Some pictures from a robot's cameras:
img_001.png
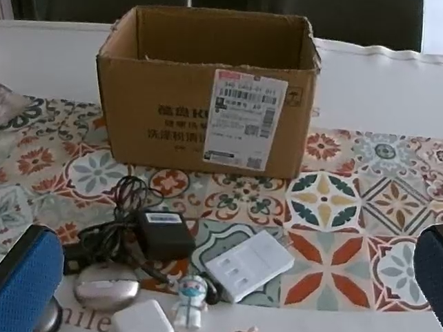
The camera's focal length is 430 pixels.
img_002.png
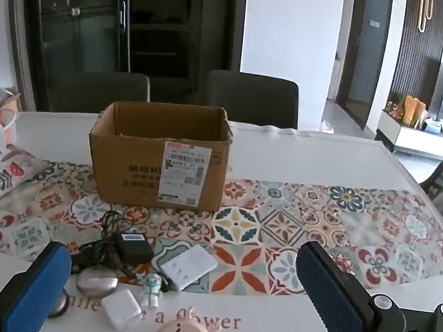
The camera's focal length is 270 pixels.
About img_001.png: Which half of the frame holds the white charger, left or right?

left

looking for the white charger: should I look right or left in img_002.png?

left

